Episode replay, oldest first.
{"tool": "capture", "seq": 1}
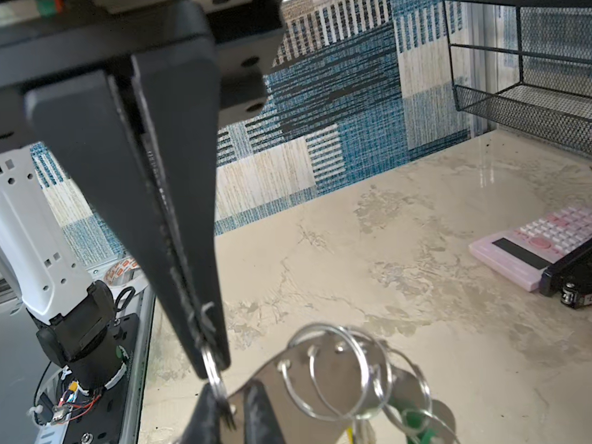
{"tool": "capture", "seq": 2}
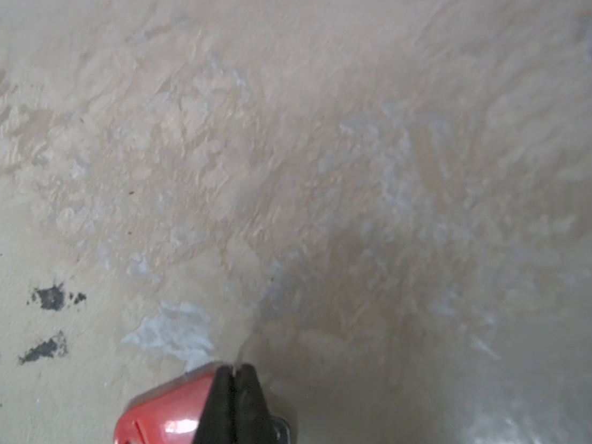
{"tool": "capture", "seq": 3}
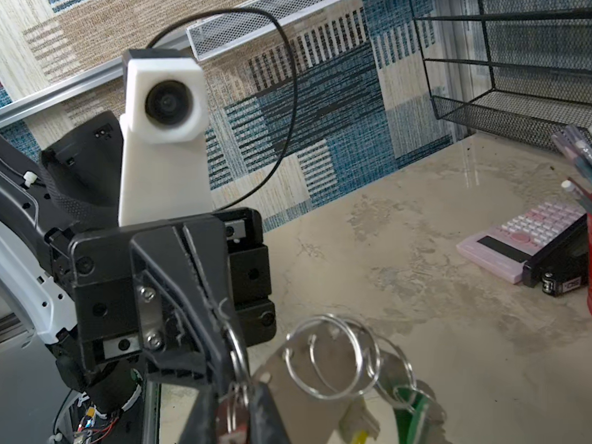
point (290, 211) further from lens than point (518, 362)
yes
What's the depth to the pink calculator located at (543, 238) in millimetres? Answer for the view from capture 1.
491 mm
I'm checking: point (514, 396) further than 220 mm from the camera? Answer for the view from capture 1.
yes
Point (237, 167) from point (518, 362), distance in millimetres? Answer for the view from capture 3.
538 mm
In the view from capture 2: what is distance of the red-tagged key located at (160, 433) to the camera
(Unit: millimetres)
112 mm
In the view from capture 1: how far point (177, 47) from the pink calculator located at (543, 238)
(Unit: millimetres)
521 mm
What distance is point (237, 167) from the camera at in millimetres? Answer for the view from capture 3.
755 mm
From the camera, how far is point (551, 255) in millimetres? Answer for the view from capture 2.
97 mm
